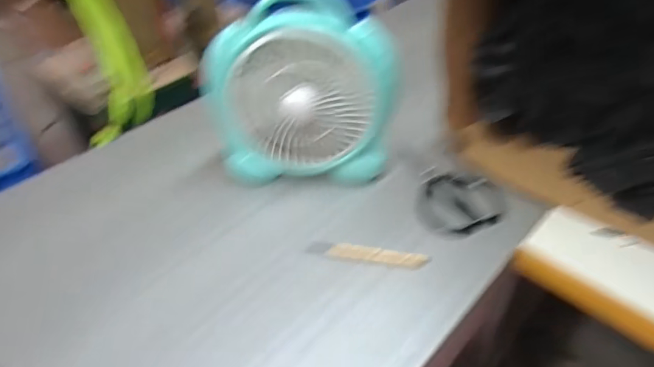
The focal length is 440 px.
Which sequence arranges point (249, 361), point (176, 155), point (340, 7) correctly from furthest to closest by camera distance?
point (176, 155) → point (340, 7) → point (249, 361)

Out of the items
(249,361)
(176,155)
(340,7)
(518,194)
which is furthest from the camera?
(176,155)

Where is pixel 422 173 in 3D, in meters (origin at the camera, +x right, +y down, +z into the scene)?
(0.137, -0.015, 0.637)

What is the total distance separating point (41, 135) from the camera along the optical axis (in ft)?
5.983

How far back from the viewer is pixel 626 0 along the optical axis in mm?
473

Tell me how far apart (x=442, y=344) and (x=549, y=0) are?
0.406 m

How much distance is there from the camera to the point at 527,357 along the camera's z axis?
1081mm

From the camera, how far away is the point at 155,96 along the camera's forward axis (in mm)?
858

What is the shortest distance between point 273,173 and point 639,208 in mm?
482

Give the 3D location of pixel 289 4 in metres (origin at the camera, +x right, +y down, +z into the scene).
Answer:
(-0.044, -0.207, 0.511)

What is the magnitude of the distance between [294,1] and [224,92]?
5.75 inches

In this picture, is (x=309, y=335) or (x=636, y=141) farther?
(x=636, y=141)

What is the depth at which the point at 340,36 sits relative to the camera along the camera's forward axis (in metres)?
0.529

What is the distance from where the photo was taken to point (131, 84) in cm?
81.6

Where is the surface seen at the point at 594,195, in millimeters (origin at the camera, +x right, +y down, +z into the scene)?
(346, 16, 571)

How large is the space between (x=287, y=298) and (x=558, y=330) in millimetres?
882

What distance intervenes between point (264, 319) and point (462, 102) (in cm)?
39.8

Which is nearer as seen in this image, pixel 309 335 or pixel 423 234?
pixel 309 335

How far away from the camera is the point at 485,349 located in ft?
3.045

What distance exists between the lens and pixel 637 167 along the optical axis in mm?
546

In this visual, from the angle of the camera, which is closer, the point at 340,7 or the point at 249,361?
the point at 249,361

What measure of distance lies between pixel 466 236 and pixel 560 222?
0.121 m

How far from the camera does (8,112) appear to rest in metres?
1.525
